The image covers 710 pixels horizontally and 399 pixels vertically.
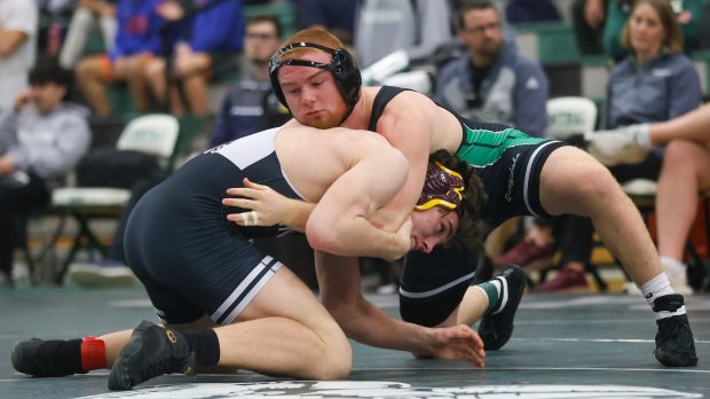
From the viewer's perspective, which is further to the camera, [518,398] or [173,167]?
[173,167]

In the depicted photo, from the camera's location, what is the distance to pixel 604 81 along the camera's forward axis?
651 inches

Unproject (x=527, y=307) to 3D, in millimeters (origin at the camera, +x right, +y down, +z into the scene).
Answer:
(768, 482, 12030)

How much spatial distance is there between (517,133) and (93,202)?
8.15 metres

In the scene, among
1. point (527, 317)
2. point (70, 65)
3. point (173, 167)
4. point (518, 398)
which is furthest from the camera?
point (70, 65)

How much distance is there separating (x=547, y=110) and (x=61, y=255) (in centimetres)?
544

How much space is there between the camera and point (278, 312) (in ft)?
23.8

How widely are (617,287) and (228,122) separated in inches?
104

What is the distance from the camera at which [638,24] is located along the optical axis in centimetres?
1333

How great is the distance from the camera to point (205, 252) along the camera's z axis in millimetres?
7294

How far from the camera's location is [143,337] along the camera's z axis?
675cm

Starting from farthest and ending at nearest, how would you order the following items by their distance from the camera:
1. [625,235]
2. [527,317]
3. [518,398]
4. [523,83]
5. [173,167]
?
1. [173,167]
2. [523,83]
3. [527,317]
4. [625,235]
5. [518,398]

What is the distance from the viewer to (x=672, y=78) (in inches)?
522

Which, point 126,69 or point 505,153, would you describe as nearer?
point 505,153

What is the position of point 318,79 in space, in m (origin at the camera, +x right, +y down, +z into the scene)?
(-0.10, -0.33, 7.45)

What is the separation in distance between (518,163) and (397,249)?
1.24 meters

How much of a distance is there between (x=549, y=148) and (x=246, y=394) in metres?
1.90

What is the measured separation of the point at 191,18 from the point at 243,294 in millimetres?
12140

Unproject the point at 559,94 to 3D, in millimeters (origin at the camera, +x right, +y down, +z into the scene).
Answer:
(1264, -648, 16686)

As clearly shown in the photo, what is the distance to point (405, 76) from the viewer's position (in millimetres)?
14308

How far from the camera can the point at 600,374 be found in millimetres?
7354

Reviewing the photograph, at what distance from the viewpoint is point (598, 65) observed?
16.5 meters

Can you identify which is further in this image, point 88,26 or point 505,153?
point 88,26
